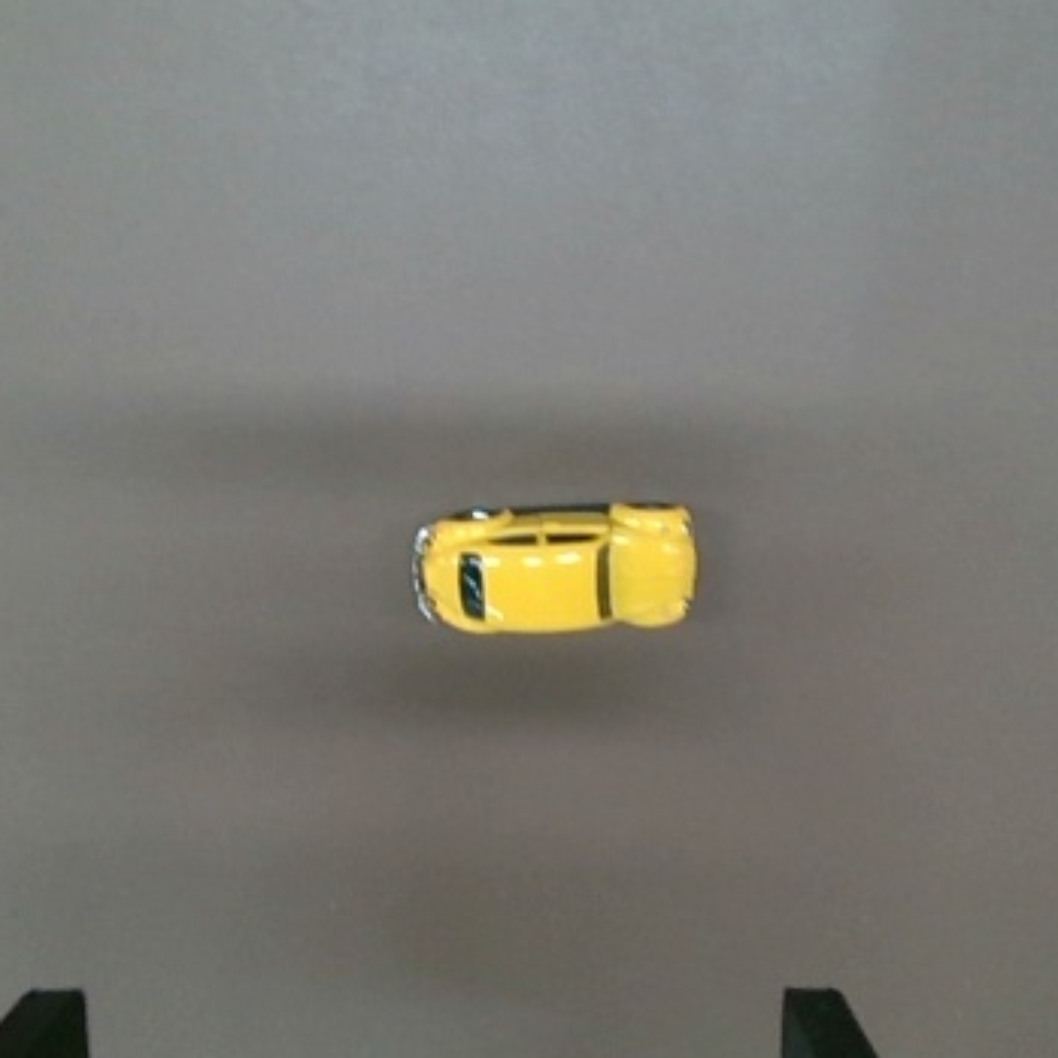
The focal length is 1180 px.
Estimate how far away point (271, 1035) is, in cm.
53.7
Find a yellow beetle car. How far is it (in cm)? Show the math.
Pixel: (556, 571)
Opposite edges: (417, 577), (698, 564)
Size in pixels = √((698 − 417)² + (577 − 564)²) = 281 px
True size ≈ 10.8 cm
Distance = focal length × true size ÷ size in pixels = 1180 × 10.8 ÷ 281 = 45.4 cm
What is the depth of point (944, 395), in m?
0.448
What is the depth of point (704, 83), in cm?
41.4
